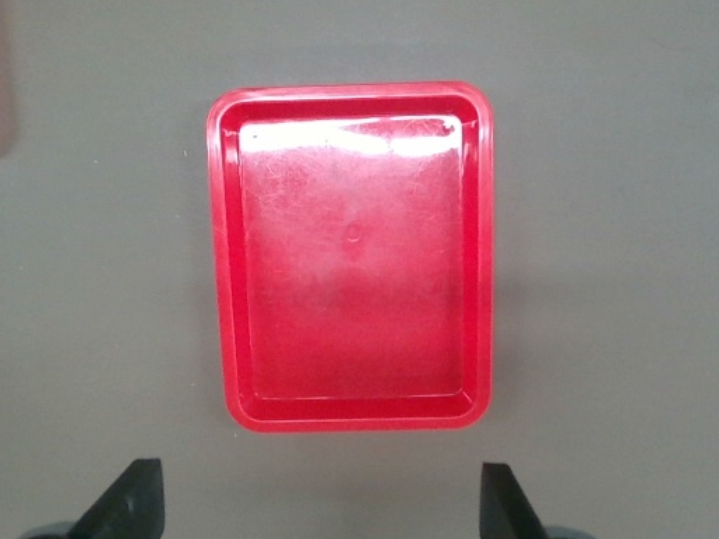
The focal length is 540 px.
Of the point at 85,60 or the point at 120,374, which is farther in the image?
the point at 120,374

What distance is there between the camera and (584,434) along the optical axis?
56.2 centimetres

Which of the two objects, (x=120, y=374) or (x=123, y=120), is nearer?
(x=123, y=120)

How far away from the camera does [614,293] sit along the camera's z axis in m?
0.541

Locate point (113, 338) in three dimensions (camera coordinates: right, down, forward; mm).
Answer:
(-257, 72, 564)

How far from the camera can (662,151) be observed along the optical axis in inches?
20.50

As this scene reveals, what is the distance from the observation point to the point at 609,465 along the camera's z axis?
0.566 metres

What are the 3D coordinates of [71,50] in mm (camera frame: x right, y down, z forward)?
(-279, -212, 525)

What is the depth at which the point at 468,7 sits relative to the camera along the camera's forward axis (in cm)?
50.8

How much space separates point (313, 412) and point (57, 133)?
1.239ft

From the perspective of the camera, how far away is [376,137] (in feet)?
1.724

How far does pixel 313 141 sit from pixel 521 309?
10.50 inches

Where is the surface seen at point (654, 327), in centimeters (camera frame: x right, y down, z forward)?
(30.1, 5.9, 54.5)

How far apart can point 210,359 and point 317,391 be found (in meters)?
0.117

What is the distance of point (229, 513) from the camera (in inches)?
23.09

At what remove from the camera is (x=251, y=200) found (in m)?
0.538

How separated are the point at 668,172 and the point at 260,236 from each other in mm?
406

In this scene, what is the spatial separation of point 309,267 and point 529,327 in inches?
9.15

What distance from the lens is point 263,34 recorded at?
20.36 inches

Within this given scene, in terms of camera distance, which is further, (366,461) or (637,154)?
(366,461)

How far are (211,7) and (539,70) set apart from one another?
31.8 centimetres
